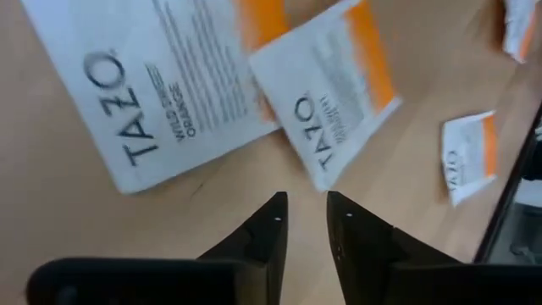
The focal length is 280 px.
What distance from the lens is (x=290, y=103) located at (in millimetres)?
116

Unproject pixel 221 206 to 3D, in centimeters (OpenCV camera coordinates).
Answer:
(-2.1, 2.0, 11.0)

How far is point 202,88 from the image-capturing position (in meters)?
0.100

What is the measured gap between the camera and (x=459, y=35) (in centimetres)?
20.3

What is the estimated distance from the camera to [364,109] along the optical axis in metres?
0.143

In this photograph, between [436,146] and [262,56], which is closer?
[262,56]

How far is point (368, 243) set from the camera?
0.064m

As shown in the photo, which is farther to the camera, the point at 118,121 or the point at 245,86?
the point at 245,86

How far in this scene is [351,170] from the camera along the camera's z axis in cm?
15.1

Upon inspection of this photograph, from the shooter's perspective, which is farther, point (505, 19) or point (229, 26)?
point (505, 19)

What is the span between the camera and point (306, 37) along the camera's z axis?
0.119 metres

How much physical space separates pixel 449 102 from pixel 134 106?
0.705 feet

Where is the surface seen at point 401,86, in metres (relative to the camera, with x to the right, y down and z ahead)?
(0.080, -0.042, 0.169)

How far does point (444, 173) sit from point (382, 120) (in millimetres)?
98

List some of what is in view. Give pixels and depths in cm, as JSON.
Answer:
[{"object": "large sachet", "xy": [165, 93], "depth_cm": 9.3}]

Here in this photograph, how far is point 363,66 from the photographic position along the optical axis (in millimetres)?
140

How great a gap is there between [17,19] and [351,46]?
124 mm

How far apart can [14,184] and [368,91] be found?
0.146 metres
